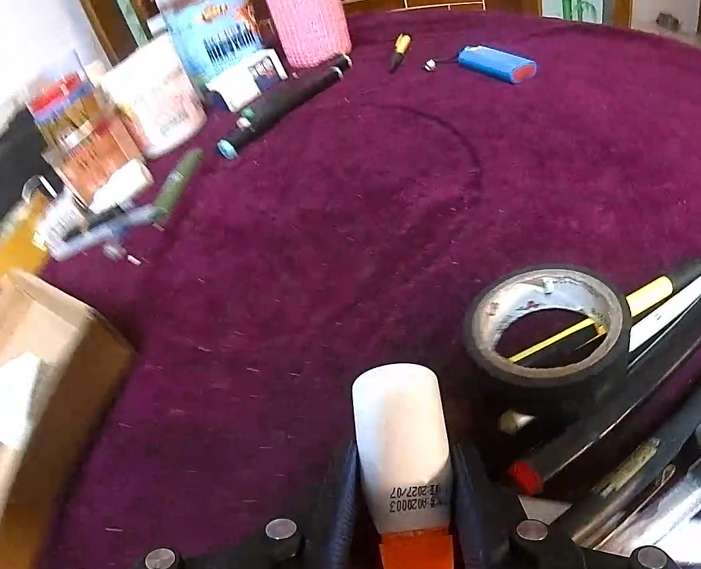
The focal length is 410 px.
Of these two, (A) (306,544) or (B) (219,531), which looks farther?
(B) (219,531)

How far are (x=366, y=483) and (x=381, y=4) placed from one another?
1.145 m

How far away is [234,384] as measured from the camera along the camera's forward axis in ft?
0.551

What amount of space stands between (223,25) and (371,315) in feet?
1.260

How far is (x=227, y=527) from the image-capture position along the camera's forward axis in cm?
12.7

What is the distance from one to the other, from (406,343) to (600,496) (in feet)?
0.307

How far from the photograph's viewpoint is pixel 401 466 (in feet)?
0.325

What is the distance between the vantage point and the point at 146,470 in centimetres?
15.1

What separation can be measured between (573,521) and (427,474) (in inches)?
1.69

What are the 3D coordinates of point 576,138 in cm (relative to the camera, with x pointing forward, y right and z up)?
(22.2, 14.2, 10.2)

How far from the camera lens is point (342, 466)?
100 mm

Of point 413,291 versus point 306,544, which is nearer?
point 306,544

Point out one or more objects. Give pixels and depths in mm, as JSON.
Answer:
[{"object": "white glue bottle", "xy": [400, 453], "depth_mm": 100}]

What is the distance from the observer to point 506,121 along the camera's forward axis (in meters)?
0.249

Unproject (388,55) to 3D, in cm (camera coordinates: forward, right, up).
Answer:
(38.8, 3.3, 25.1)

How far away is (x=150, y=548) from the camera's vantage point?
0.127 metres

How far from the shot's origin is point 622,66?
0.293 m

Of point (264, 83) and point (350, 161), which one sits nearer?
point (350, 161)
